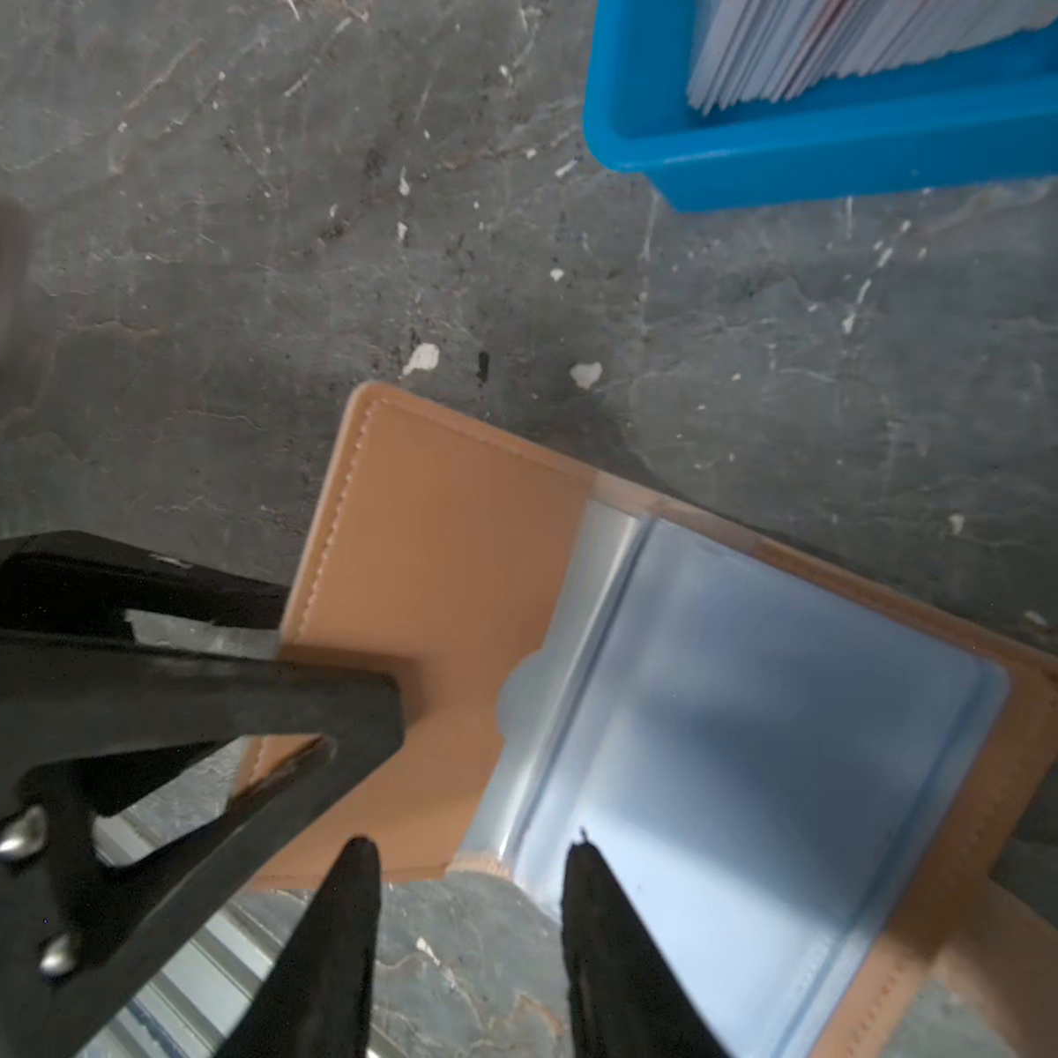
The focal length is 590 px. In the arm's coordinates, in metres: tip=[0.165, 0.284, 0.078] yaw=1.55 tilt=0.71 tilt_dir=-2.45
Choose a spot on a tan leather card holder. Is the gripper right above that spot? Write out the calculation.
Tan leather card holder: pixel (449, 549)
Spot straight below the gripper: (600, 759)
Error right in the image ≈ -0.021 m
Error up in the image ≈ 0.048 m
Image right, in the arm's axes = (cos(yaw), sin(yaw)) = (cos(1.55), sin(1.55)) = (0.021, 1.000)
Image up, in the arm's axes = (-sin(yaw), cos(yaw)) = (-1.000, 0.021)
Move = error right × image right + error up × image up = -0.021 × (0.021, 1.000) + 0.048 × (-1.000, 0.021) = (-0.048, -0.020) m
Goal = tip + move = (0.165, 0.284) + (-0.048, -0.020) = (0.117, 0.264) m
Length of the move = √((-0.048)² + (-0.020)²) = 0.052 m
Lined up (within 0.02 m)? 0.052 ≥ 0.02, so no
